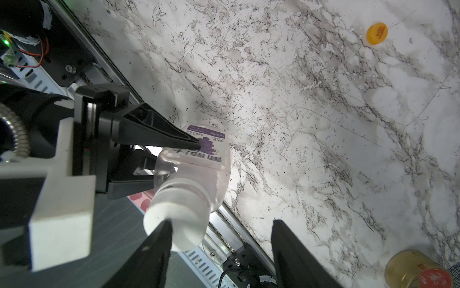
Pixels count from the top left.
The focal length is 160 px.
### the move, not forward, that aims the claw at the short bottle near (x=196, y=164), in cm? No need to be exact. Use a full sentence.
Before approaching the short bottle near (x=196, y=164), the arm must first move 3 cm left and 0 cm up.

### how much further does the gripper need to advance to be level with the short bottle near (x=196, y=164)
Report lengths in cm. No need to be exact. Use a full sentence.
Projected onto the approach axis, the distance from the fingertips to the short bottle near (x=196, y=164) comes to 6 cm.

